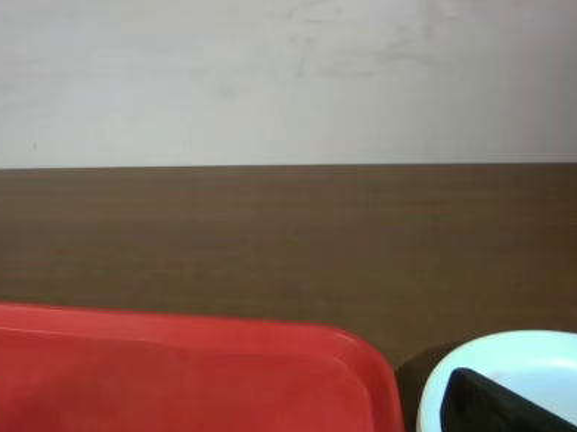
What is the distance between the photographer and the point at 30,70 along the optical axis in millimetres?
559

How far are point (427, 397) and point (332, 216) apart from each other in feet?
0.850

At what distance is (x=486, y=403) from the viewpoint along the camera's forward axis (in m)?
0.086

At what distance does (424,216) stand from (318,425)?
0.960 ft

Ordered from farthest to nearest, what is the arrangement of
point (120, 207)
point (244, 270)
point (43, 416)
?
point (120, 207), point (244, 270), point (43, 416)

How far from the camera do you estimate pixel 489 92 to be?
60.0 cm

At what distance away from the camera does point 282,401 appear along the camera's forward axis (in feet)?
0.983

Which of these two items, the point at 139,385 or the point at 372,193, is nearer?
the point at 139,385

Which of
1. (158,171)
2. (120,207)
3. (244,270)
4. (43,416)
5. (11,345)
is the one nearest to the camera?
(43,416)

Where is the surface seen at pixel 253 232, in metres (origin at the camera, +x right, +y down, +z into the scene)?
(-0.037, 0.016, 0.485)

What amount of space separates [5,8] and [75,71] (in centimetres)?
10.7

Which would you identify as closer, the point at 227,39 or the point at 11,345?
the point at 11,345

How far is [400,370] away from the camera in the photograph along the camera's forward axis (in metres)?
0.331

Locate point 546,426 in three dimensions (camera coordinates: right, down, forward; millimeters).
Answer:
(36, 30, 75)

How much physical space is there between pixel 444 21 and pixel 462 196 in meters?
0.195

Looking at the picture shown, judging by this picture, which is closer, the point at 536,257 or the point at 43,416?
the point at 43,416

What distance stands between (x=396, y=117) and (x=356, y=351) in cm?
36.6

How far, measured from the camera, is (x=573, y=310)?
39.5 centimetres

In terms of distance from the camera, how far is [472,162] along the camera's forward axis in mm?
645

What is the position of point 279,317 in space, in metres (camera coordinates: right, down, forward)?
(-0.008, 0.078, 0.372)

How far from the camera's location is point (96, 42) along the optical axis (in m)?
0.547

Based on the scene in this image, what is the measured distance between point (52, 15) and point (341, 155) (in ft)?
1.294

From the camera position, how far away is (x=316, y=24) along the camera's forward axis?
553 millimetres
